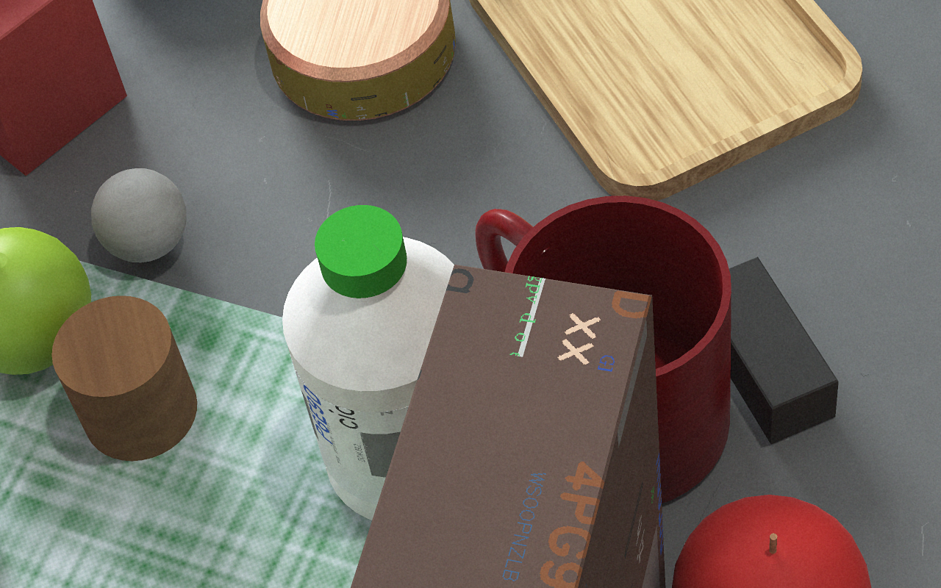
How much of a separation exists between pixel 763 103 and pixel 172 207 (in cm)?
25.9

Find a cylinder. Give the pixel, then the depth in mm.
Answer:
(125, 378), 781 mm

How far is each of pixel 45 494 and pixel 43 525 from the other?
14 mm

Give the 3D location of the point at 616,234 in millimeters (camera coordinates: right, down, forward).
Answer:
(55, -22, 770)

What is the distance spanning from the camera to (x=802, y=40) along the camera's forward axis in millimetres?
908

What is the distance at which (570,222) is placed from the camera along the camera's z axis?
0.758 m

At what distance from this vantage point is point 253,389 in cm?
83.1

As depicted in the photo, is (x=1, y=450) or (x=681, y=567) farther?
(x=1, y=450)

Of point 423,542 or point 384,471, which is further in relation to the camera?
point 384,471

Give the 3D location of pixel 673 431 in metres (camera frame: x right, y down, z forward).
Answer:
(0.074, 0.050, 0.743)

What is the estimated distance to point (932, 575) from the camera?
0.757 meters

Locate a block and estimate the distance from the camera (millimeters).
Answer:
(775, 358), 786 millimeters

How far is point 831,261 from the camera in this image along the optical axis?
84.2cm

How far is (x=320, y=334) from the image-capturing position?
70.8 cm

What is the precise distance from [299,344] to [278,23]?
231 mm

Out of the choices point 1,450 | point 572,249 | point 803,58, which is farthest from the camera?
point 803,58

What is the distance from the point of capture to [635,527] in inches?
25.40

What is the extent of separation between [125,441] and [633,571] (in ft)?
0.791

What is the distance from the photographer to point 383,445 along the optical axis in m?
0.738
